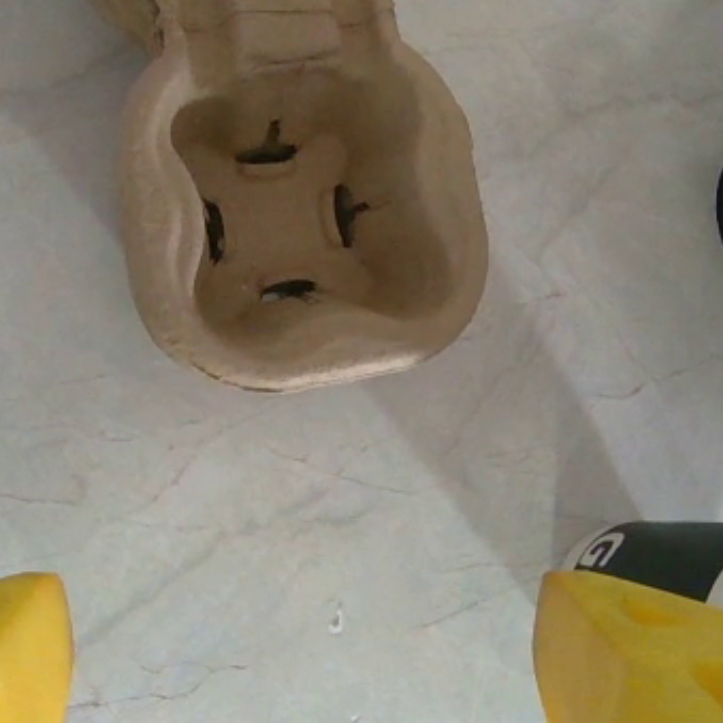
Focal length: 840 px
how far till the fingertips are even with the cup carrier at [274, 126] 20.3 cm
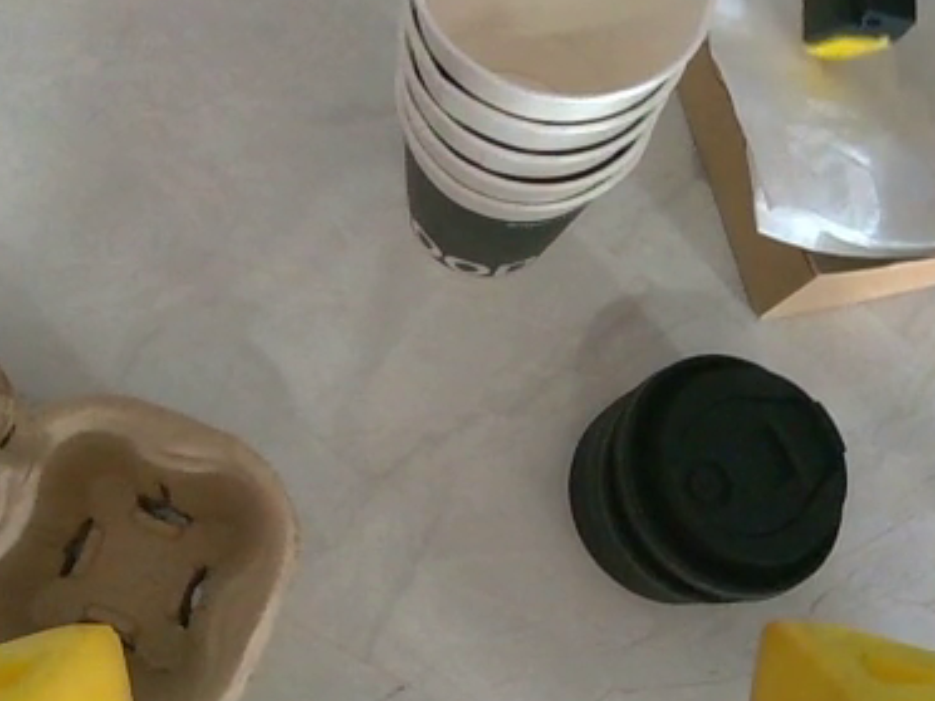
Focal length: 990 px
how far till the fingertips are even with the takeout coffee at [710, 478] 21.4 cm
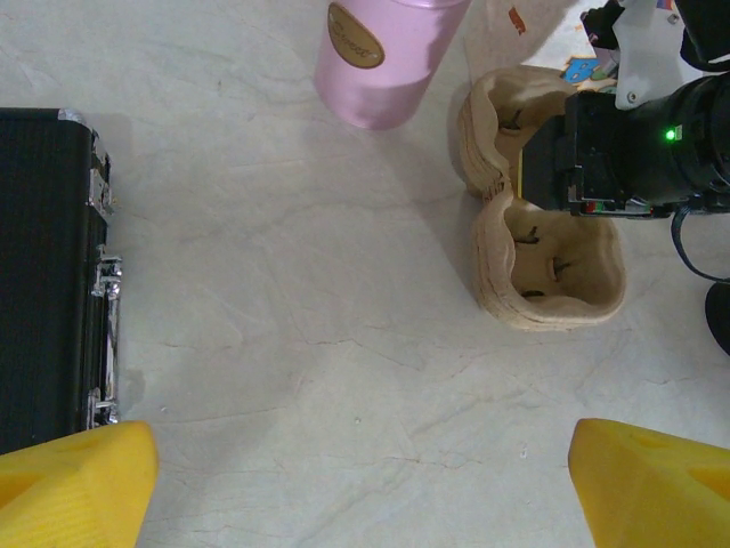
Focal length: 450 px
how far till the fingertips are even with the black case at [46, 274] 16.2 cm
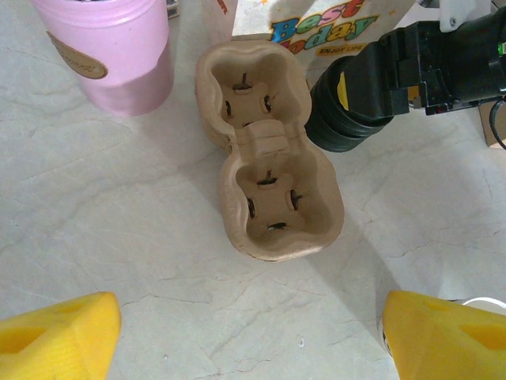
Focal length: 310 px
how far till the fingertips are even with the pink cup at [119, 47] 21.2 cm
